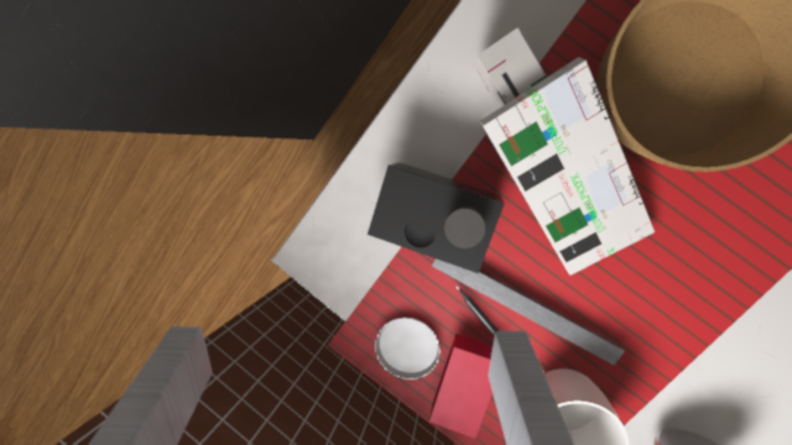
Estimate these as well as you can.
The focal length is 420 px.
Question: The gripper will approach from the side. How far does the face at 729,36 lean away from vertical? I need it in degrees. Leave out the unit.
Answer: 90

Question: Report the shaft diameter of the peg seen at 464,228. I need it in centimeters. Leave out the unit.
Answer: 4

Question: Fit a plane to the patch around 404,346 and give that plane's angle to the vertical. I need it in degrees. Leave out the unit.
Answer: 90

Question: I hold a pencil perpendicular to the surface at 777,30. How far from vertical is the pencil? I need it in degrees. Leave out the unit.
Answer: 81

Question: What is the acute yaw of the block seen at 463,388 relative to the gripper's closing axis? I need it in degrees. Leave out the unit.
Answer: 76

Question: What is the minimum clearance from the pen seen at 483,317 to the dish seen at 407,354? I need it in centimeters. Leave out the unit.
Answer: 6

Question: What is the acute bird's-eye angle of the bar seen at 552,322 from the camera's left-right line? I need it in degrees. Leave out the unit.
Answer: 27

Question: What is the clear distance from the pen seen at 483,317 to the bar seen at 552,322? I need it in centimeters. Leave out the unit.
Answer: 1

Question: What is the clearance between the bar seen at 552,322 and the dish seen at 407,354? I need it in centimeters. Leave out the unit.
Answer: 8

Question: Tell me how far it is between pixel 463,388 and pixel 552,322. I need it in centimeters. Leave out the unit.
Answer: 14

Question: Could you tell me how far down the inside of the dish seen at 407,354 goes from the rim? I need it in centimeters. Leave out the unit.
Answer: 1

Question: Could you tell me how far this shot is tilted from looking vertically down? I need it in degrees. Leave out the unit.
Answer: 15

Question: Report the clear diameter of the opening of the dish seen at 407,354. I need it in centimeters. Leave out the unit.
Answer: 9

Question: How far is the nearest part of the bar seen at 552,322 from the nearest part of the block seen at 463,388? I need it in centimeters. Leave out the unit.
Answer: 6

